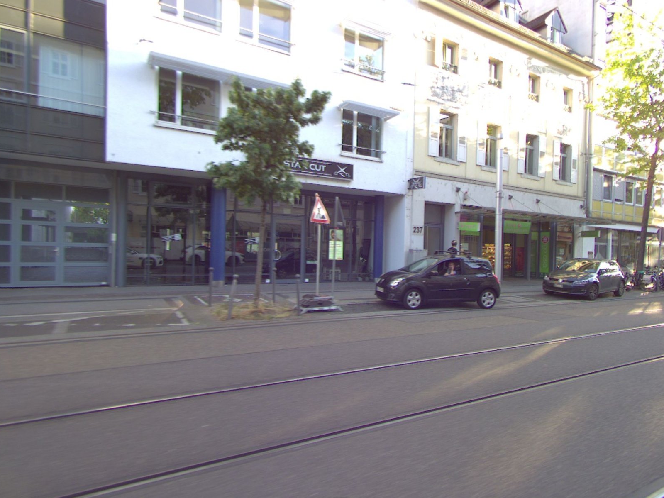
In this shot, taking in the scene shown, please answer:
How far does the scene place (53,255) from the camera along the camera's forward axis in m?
12.4

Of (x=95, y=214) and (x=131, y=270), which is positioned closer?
(x=95, y=214)

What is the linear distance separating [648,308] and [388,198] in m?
9.95

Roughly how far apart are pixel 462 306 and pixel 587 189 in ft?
56.8

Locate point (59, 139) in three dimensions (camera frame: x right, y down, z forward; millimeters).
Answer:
(-7468, -2893, 11456)

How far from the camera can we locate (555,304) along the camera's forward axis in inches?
461

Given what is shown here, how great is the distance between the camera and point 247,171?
343 inches

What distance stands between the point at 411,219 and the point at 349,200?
270 cm

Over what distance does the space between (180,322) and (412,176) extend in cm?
1130

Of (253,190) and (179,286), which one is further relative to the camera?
(179,286)

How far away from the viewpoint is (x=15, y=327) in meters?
7.35

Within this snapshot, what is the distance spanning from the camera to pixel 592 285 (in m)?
15.1

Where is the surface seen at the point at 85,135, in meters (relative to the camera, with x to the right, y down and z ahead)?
(-6.92, -3.07, 11.71)

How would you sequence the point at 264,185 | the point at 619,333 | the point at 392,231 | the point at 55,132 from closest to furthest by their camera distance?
1. the point at 619,333
2. the point at 264,185
3. the point at 55,132
4. the point at 392,231

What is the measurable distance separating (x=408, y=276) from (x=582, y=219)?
697 inches

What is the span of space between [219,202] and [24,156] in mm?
5454

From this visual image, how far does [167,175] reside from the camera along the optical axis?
13.7 m

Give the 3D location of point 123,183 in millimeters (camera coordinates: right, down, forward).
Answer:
(-6594, -1995, 13117)

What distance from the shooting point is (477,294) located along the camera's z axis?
11765 millimetres

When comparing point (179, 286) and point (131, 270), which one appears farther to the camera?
point (131, 270)

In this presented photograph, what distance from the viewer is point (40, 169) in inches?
480

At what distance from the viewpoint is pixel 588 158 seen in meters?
23.3

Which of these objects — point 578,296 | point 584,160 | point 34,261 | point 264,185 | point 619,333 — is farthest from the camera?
point 584,160
